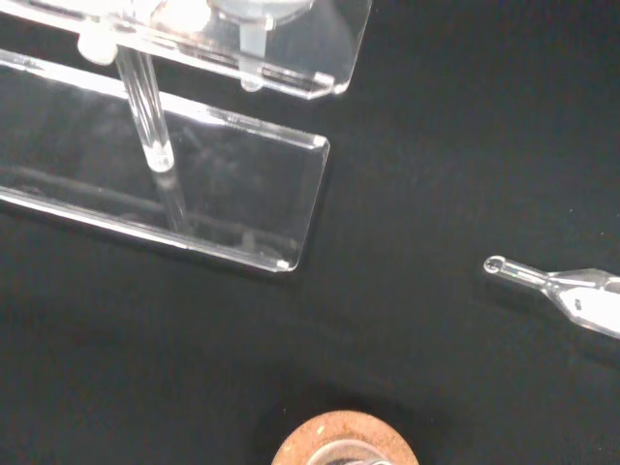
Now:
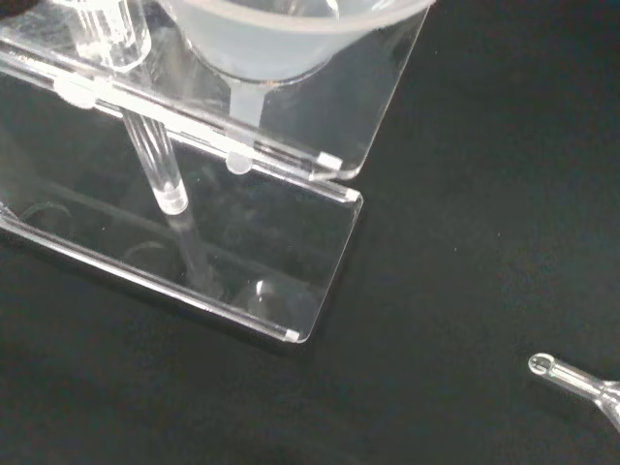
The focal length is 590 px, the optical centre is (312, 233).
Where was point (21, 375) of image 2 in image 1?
[43, 325]
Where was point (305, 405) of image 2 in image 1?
[300, 322]
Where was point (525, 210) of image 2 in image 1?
[468, 142]
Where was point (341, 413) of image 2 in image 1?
[332, 325]
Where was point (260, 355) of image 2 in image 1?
[255, 285]
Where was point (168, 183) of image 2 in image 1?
[156, 141]
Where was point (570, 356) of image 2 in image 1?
[517, 257]
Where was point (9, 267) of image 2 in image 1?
[15, 232]
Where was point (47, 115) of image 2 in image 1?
[30, 93]
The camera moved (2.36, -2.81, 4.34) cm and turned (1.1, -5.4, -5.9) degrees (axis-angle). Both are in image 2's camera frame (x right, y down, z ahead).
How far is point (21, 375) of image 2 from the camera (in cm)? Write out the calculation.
In image 1: (43, 325)
Lens distortion: small
Without the rotation = (43, 325) rotated by (-1.1, 5.4, 5.9) degrees = (99, 309)
Parallax in x = 99 - 21 = 78 px
Pixels from centre = 99 - 312 = -213 px
Depth = (focal length * move right - pixels from centre * move ahead) / parallax = (590 * 2.36 - (-213) * 4.34) / 78 = (1392.4 - (-924.42)) / 78 = 2316.82 / 78 = 29.7 cm
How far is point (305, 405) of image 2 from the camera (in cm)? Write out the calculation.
In image 1: (300, 322)
Lens distortion: small
Without the rotation = (300, 322) rotated by (-1.1, 5.4, 5.9) degrees = (346, 335)
Parallax in y = 335 - 405 = -70 px
Pixels from centre = 335 - 233 = 102 px
Depth = (focal length * move down - pixels from centre * move ahead) / parallax = (590 * (-2.81) - 102 * 4.34) / (-70) = (-1657.9 - 442.68) / (-70) = -2100.58 / (-70) = 30.0 cm
